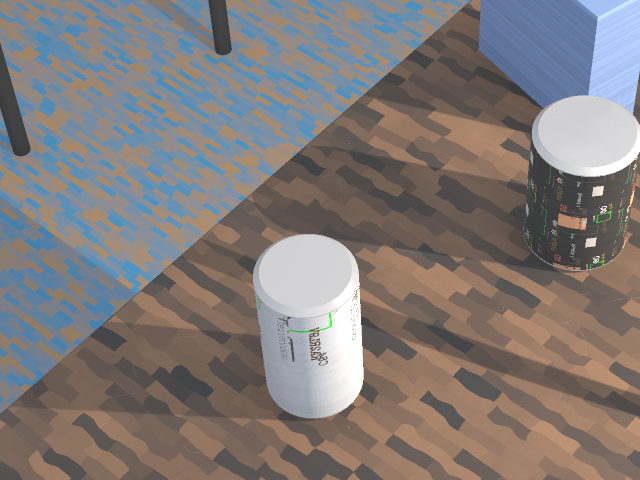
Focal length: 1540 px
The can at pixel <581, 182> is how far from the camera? ~102.1 centimetres
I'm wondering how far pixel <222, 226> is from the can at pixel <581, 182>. ~27.5 centimetres
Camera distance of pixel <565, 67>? ~114.1 centimetres
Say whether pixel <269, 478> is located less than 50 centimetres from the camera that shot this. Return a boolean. false
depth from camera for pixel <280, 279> ~95.3 centimetres
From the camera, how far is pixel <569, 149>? ~102.5 centimetres
